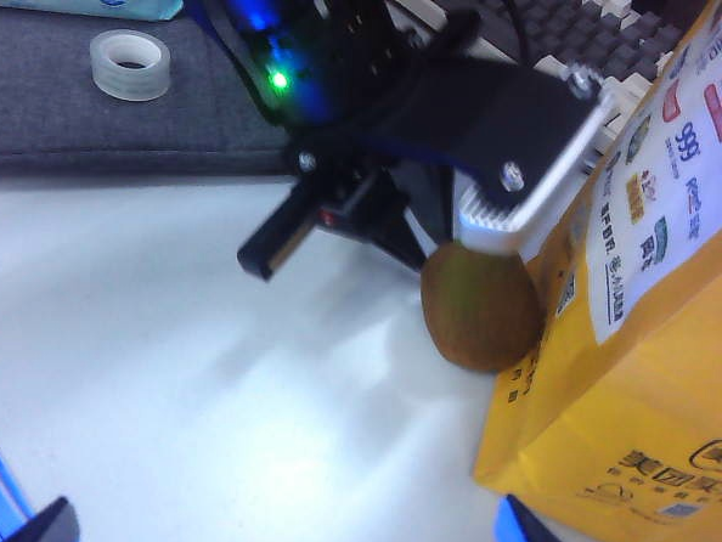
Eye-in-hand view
In the gripper's forward direction, the gap from the tips to the kiwi seen at (479, 305) measures 16.0cm.
The axial distance from the jaws to the bag seen at (625, 402) is 7.6cm.
Relative to my fingers, the kiwi seen at (479, 305) is on my right.
For the fingers to line up with the bag seen at (625, 402), the hand should shift 10.1cm right.
